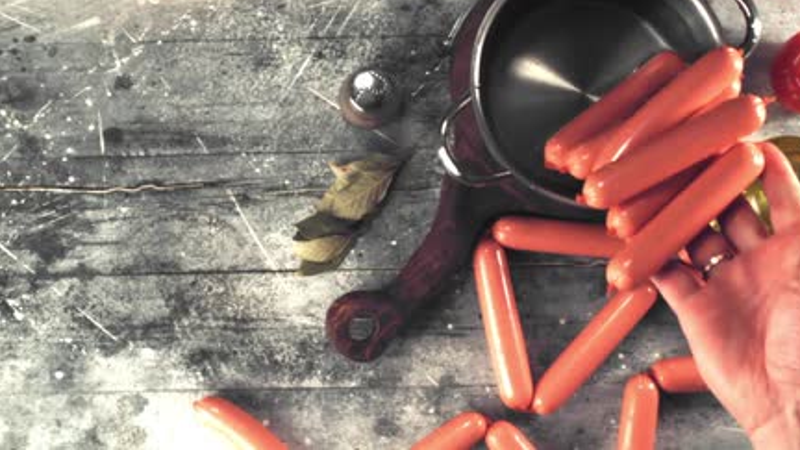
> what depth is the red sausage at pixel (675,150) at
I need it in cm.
83.0
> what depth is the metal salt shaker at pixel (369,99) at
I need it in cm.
94.0
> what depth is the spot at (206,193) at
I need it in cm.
97.8
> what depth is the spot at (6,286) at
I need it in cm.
97.8
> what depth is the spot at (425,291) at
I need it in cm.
94.8
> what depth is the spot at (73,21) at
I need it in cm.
98.4
